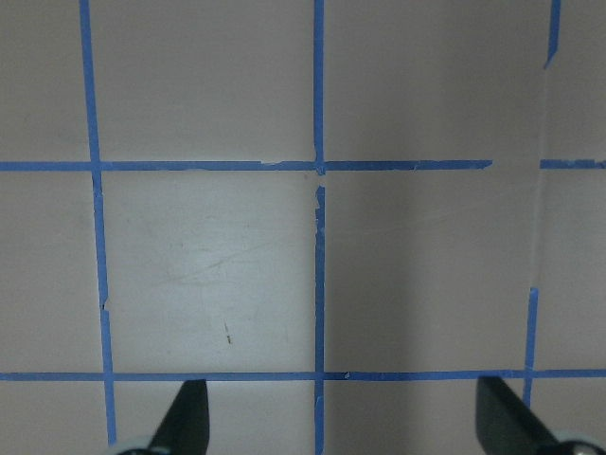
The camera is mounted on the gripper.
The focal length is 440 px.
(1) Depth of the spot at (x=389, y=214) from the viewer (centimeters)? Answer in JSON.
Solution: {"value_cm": 48.0}
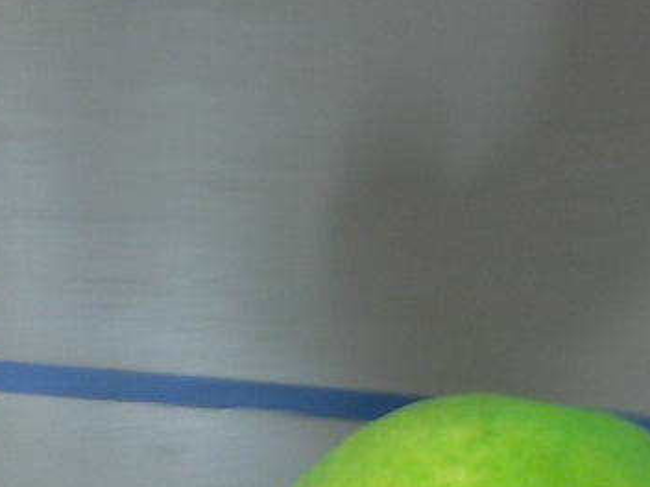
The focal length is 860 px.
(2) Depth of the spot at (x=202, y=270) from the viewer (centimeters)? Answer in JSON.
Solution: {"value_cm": 25.1}
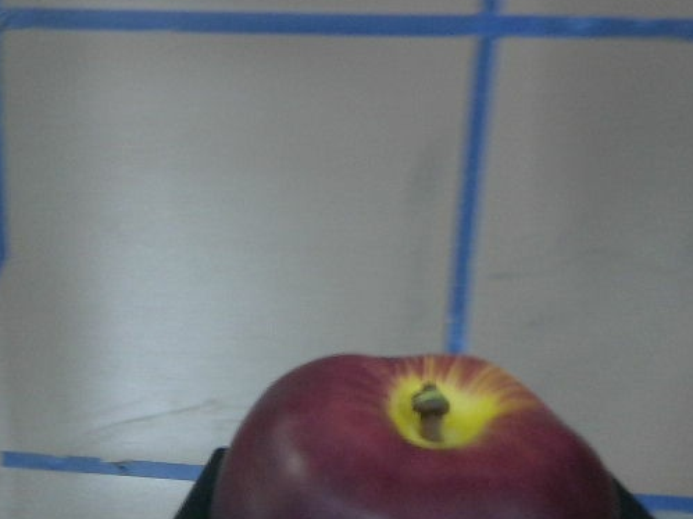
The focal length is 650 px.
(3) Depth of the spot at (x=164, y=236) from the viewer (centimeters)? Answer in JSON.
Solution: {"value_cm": 33.2}
